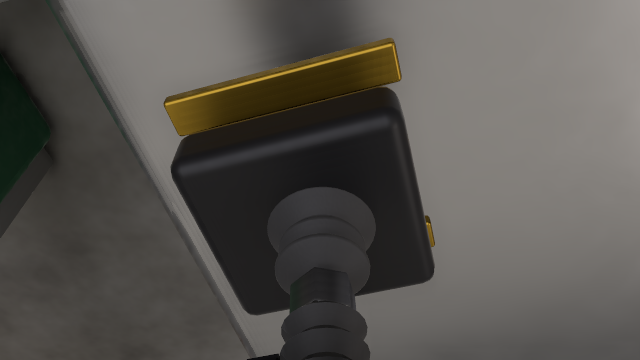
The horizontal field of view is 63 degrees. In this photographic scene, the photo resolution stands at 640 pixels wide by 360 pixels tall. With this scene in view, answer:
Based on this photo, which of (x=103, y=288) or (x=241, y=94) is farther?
(x=103, y=288)

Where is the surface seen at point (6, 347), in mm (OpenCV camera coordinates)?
(-960, 513, 1610)

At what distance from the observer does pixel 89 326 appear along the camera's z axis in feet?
5.112

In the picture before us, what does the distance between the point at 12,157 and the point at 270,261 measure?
1051mm

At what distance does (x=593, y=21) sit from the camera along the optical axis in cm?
17.2

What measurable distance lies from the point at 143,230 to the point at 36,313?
19.08 inches

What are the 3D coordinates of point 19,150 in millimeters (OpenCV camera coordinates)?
(-587, -58, 1027)

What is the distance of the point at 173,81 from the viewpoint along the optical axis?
182 millimetres

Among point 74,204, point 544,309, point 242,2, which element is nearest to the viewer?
point 242,2

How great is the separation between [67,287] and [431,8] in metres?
1.528

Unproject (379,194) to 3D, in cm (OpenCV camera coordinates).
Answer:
(1.3, 0.3, 11.5)

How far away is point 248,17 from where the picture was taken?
0.169 meters

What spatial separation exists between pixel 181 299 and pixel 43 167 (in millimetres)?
538

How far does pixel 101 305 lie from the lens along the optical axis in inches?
59.26

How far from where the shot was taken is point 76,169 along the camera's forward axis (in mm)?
1228

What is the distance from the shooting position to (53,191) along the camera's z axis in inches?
49.78

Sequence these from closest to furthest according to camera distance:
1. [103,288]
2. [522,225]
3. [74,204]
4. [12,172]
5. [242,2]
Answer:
[242,2], [522,225], [12,172], [74,204], [103,288]

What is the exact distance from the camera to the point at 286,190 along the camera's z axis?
114 millimetres

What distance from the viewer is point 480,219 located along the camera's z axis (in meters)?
0.221

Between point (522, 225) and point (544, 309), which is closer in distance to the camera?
point (522, 225)

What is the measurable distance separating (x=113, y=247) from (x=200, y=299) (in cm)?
28.6

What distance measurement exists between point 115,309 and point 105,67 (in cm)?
149.2

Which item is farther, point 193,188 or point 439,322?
point 439,322
